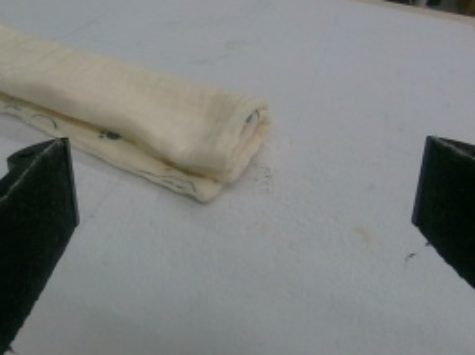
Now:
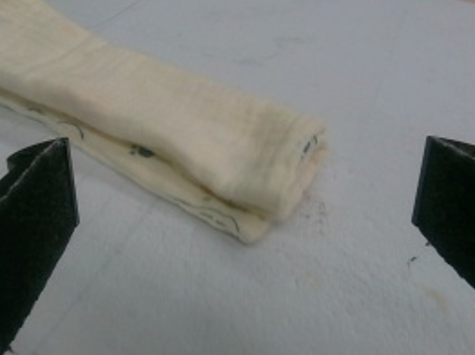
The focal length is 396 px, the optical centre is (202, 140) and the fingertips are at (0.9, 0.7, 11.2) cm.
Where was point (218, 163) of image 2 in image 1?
[175, 138]
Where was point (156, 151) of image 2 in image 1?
[122, 132]
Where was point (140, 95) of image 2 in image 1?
[106, 87]
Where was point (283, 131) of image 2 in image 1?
[230, 108]
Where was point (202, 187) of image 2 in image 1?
[163, 160]
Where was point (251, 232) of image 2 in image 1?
[206, 192]
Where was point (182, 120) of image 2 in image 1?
[144, 107]
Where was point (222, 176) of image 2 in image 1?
[178, 146]
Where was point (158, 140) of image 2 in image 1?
[123, 120]
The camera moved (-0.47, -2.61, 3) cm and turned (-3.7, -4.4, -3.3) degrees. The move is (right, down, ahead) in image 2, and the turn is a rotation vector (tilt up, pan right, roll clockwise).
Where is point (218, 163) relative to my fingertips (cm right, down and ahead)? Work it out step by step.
Same point in image 1: (175, 138)
Lens distortion: small
Without the rotation = (175, 138) rotated by (3.7, 4.4, 3.3) degrees = (206, 112)
Shift in y = 112 - 163 = -51 px
Pixels from centre = 112 - 140 = -28 px
Depth = (focal length * move down - pixels from centre * move ahead) / shift = (396 * (-2.61) - (-28) * 3) / (-51) = (-1033.56 - (-84)) / (-51) = -949.56 / (-51) = 18.6 cm
Right of the camera = (x - centre x) * depth / focal length = (218 - 202) * 18.6 / 396 = 0.8 cm
Down from the camera = (y - centre y) * depth / focal length = (163 - 140) * 18.6 / 396 = 1.1 cm
Offset = (right, down, depth) - fingertips = (0.8, 1.1, 18.6) - (0.9, 0.7, 11.2) = (-0.1, 0.4, 7.4) cm
Between the fingers? no
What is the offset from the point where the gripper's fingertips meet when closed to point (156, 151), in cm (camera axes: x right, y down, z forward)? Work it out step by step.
Same point in image 1: (122, 132)
Lens distortion: small
Without the rotation = (122, 132) rotated by (3.7, 4.4, 3.3) degrees = (154, 103)
Shift in y = 103 - 151 = -48 px
Pixels from centre = 103 - 140 = -37 px
Depth = (focal length * move down - pixels from centre * move ahead) / shift = (396 * (-2.61) - (-37) * 3) / (-48) = (-1033.56 - (-111)) / (-48) = -922.56 / (-48) = 19.2 cm
Right of the camera = (x - centre x) * depth / focal length = (156 - 202) * 19.2 / 396 = -2.2 cm
Down from the camera = (y - centre y) * depth / focal length = (151 - 140) * 19.2 / 396 = 0.5 cm
Offset = (right, down, depth) - fingertips = (-2.2, 0.5, 19.2) - (0.9, 0.7, 11.2) = (-3.1, -0.2, 8.0) cm
Between the fingers? no
